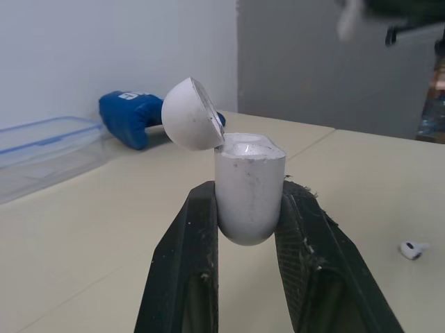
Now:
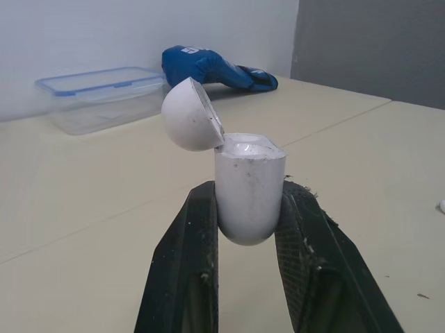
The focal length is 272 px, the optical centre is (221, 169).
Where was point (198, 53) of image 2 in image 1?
[137, 99]
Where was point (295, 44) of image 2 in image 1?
[237, 81]
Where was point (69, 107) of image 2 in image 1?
out of view
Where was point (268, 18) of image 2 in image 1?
[207, 59]
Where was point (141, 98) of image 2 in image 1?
[77, 151]
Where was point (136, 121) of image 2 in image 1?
[74, 177]
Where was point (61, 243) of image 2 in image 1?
out of view
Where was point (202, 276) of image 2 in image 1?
on the gripper
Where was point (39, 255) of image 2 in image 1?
out of view
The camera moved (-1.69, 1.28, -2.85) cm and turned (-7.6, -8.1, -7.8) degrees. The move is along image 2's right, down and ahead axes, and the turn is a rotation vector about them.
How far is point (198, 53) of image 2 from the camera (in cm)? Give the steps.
In image 1: (137, 99)
Lens distortion: small
Without the rotation = (137, 99) rotated by (7.6, 8.1, 7.8) degrees = (187, 53)
Parallax in x = 187 - 198 = -11 px
Pixels from centre = 187 - 221 = -34 px
Depth = (focal length * move right - pixels from centre * move ahead) / parallax = (272 * (-1.69) - (-34) * (-2.85)) / (-11) = (-459.68 - 96.9) / (-11) = -556.58 / (-11) = 50.6 cm
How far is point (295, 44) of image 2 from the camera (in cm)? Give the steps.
In image 1: (237, 81)
Lens distortion: small
Without the rotation = (237, 81) rotated by (7.6, 8.1, 7.8) degrees = (294, 43)
Parallax in x = 294 - 295 = -1 px, too small to triangulate
Depth ≈ 87.8 cm
